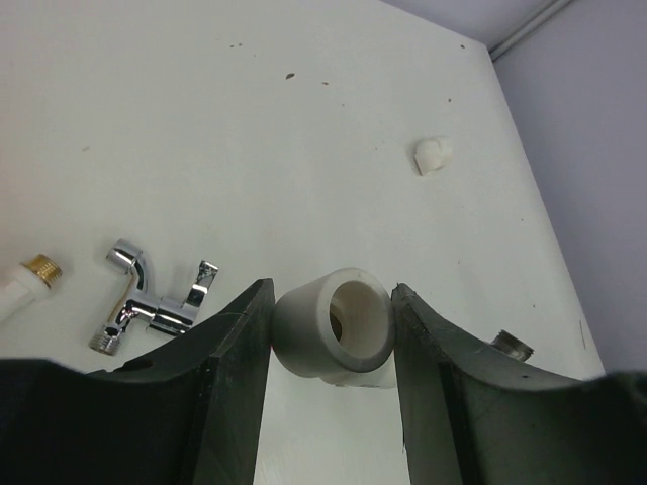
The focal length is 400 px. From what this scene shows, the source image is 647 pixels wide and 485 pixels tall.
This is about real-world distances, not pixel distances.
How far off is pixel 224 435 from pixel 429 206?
0.495m

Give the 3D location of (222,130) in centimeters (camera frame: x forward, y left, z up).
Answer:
(39.9, 10.7, 11.4)

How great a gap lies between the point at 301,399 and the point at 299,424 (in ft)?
0.069

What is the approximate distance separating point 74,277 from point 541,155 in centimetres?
81.6

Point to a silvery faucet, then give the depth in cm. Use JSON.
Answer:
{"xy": [148, 308], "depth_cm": 28.8}

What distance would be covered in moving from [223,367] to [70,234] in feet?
0.907

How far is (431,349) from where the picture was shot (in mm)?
86

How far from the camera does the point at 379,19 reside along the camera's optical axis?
62.6cm

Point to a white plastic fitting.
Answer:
(339, 327)

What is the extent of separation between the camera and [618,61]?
0.674 meters

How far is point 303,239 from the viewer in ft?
1.348

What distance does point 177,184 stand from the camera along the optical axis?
0.354m

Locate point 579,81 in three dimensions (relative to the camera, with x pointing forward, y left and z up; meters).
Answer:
(0.723, -0.465, 0.300)

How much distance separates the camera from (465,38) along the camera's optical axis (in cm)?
77.6

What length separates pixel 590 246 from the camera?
0.718 meters

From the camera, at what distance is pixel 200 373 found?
0.070 m

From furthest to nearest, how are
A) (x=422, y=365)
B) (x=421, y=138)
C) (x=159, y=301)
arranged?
1. (x=421, y=138)
2. (x=159, y=301)
3. (x=422, y=365)

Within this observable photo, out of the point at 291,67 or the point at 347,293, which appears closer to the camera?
the point at 347,293

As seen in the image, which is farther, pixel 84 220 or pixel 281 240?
pixel 281 240
